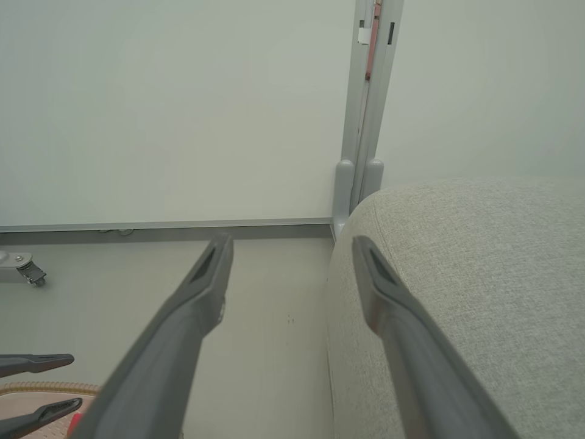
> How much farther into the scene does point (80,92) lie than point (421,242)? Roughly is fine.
approximately 0.27m
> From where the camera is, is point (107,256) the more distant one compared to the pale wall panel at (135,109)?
yes
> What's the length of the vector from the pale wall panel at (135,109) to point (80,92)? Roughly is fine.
approximately 0.11m
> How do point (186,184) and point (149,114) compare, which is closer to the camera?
point (149,114)
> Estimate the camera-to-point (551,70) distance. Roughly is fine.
approximately 0.59m
